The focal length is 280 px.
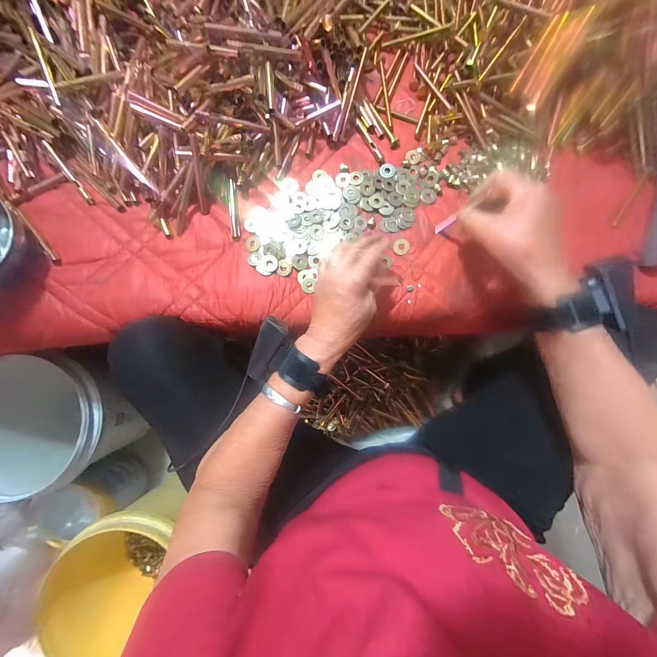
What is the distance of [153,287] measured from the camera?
1.196 feet

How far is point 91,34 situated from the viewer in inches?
14.26

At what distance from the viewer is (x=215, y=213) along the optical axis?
38.4 cm

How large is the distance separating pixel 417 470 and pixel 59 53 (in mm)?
672

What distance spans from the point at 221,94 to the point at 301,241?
0.210 meters

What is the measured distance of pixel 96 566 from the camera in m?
0.598

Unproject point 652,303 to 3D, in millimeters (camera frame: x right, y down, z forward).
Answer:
(470, -37, 402)

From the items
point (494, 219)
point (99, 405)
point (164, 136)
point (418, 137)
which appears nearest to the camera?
point (494, 219)

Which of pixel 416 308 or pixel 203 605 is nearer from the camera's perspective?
pixel 203 605

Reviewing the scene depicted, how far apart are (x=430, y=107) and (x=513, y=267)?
0.290 m

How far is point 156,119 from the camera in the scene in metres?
0.342

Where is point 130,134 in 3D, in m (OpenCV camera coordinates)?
(-0.251, -0.247, 0.352)

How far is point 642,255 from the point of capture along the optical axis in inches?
15.27

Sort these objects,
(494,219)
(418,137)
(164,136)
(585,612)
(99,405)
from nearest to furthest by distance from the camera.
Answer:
(585,612) → (494,219) → (164,136) → (418,137) → (99,405)

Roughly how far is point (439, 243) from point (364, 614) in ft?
1.273

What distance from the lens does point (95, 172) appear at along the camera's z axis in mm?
365

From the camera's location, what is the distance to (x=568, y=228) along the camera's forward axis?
42.5cm

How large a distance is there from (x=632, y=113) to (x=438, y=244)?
307mm

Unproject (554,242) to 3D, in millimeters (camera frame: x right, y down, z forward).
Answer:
(219, -83, 268)

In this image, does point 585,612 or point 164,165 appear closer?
point 585,612

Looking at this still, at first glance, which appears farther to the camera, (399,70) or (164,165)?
(399,70)

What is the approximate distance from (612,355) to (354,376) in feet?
1.390

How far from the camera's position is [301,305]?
373 mm
